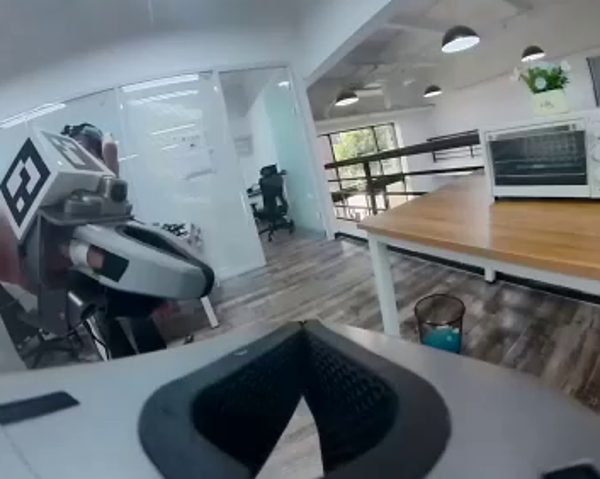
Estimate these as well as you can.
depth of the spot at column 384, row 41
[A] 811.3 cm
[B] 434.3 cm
[B]
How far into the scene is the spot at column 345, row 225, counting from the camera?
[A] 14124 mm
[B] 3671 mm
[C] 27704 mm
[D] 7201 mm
[B]
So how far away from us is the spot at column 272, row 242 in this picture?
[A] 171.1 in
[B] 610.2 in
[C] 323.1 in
[A]
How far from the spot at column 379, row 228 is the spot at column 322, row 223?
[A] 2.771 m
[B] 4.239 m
[A]
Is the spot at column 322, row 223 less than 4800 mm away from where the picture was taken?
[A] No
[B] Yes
[B]
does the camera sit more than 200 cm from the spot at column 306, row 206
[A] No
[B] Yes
[B]
